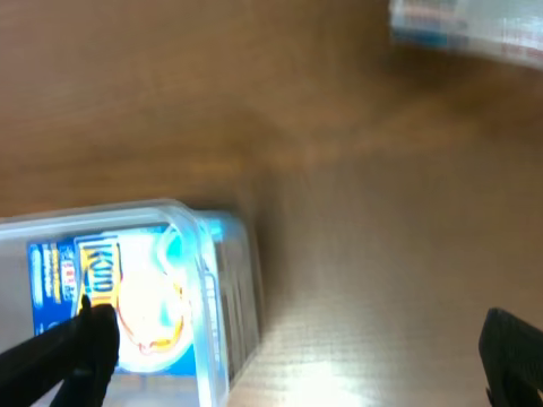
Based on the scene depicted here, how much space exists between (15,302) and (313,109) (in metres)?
0.321

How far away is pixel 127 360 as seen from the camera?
0.838 feet

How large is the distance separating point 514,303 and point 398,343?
7.8 centimetres

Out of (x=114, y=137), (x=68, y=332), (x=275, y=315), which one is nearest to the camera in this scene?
(x=68, y=332)

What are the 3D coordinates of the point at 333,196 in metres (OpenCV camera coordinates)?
(0.044, -0.005, 0.259)

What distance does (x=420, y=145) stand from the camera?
0.788ft

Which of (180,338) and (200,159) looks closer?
(180,338)

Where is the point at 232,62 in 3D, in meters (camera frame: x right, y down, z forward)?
(-0.029, -0.108, 0.282)

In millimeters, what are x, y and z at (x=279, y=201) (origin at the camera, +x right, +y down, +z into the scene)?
(7, -1, 272)

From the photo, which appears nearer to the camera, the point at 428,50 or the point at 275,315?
the point at 428,50

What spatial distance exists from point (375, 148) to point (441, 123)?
0.046 meters

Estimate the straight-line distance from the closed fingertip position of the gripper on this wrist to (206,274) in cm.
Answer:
12.3

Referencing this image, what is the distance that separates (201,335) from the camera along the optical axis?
0.198 m

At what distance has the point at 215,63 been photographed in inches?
11.29

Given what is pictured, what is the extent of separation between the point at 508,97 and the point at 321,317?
0.193m

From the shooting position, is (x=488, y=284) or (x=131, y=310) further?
(x=131, y=310)

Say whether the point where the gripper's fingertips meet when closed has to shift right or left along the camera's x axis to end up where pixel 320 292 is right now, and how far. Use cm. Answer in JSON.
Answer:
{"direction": "right", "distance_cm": 2.9}

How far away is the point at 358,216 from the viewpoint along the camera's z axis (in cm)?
25.4

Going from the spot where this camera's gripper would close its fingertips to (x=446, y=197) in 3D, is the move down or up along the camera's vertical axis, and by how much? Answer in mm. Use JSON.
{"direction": "up", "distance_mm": 39}

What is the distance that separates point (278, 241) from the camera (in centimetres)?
27.2

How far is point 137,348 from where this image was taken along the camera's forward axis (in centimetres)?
25.3

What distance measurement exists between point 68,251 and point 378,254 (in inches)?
8.72

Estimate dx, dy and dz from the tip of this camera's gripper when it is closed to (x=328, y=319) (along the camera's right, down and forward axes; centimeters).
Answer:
(3.4, 4.9, 16.7)

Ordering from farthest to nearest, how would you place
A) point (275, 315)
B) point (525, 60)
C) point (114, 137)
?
point (114, 137), point (275, 315), point (525, 60)

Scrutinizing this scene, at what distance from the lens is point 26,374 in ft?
0.219

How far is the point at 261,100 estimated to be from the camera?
0.275 metres

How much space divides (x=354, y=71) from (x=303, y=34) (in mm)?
48
